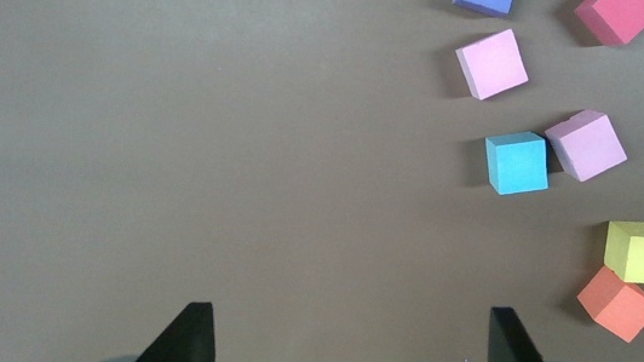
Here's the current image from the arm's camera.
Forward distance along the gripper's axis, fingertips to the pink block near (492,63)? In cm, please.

38.4

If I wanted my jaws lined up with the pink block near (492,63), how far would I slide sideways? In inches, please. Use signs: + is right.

5.3

